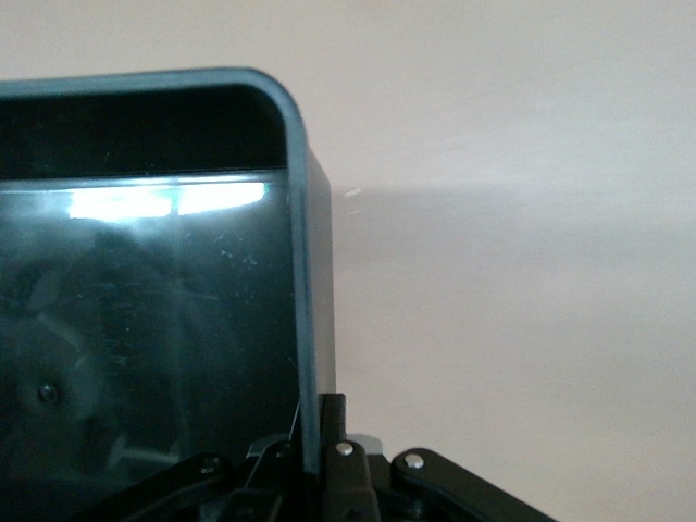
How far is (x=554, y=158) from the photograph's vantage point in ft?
1.02

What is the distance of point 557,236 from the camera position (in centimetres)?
31.8

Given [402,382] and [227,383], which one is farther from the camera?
[402,382]

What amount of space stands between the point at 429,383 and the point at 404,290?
77mm

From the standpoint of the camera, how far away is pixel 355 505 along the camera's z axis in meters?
0.09

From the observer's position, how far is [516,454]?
34.0 cm

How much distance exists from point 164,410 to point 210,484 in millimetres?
149

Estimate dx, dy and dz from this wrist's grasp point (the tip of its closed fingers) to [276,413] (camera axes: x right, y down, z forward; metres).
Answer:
(-0.029, 0.022, 0.063)

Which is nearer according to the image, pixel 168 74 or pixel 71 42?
pixel 168 74

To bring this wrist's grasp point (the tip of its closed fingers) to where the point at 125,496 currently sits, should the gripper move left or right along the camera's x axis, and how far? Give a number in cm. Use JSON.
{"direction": "left", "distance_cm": 4.2}

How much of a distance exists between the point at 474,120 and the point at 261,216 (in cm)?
18.5

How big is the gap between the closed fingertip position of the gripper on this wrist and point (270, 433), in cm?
7.9

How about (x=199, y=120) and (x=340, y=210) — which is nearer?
(x=199, y=120)

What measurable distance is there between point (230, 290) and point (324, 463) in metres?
0.13

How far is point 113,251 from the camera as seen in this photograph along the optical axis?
0.22m

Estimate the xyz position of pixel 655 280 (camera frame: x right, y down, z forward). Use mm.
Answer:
(235, 13, 321)

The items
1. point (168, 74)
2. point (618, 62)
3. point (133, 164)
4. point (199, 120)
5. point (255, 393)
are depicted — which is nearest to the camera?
point (168, 74)

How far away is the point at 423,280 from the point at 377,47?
174mm

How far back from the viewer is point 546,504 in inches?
13.57

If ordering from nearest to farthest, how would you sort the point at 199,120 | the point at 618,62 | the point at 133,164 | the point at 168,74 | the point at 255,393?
the point at 168,74
the point at 199,120
the point at 133,164
the point at 255,393
the point at 618,62

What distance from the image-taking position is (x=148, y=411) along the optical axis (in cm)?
23.4

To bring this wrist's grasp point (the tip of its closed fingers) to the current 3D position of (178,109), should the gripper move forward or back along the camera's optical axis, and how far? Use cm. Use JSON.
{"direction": "back", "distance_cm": 5.2}

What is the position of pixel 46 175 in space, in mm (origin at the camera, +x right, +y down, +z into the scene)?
(-155, -44, 212)

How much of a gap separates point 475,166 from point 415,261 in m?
0.08

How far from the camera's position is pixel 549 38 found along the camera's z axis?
0.30 m

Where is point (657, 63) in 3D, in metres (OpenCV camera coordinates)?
(0.222, -0.144, 0.303)

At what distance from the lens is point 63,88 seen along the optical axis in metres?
0.10
